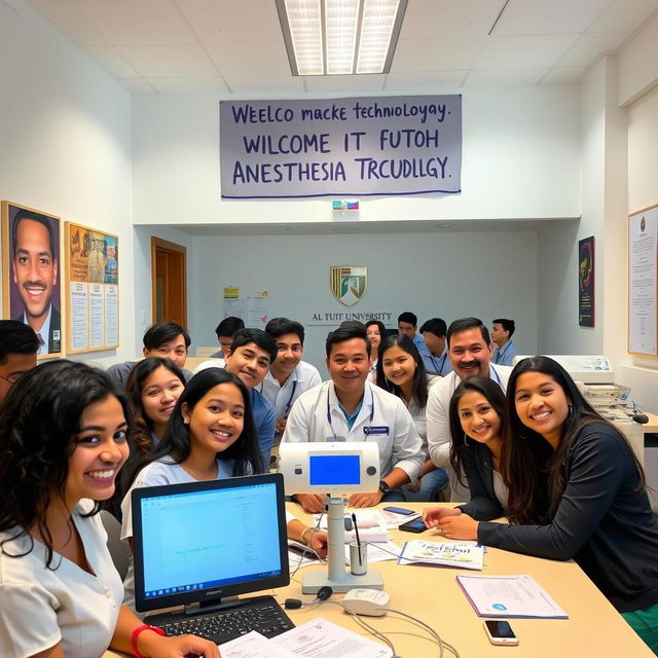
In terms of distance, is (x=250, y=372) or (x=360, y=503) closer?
(x=360, y=503)

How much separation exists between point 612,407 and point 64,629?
3.11m

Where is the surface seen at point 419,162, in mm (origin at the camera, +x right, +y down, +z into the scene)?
(740, -1351, 4723)

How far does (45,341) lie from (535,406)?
112 inches

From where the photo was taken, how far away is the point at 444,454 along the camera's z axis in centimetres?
287

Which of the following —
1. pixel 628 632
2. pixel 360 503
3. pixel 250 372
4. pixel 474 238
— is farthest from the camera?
pixel 474 238

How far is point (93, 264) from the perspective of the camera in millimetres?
4090

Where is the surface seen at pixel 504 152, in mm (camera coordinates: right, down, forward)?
(1422, -1430, 4707)

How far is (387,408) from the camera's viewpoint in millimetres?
2787

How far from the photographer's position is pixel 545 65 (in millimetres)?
4277

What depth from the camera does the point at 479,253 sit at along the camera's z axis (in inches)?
249

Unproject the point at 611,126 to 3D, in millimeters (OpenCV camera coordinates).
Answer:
(2038, -1459, 4191)

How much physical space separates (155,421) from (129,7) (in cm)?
251

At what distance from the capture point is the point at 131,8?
3426 mm

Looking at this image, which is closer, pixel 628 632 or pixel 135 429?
pixel 628 632

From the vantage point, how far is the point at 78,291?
387cm

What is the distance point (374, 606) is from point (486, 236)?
5.38 m

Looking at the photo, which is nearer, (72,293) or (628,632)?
(628,632)

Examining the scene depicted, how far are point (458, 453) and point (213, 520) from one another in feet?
3.77

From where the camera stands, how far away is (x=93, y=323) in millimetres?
4059

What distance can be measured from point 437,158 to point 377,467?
3.57m

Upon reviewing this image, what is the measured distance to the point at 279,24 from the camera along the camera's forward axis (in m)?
3.62

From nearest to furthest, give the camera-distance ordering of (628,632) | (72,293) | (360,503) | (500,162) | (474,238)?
(628,632)
(360,503)
(72,293)
(500,162)
(474,238)
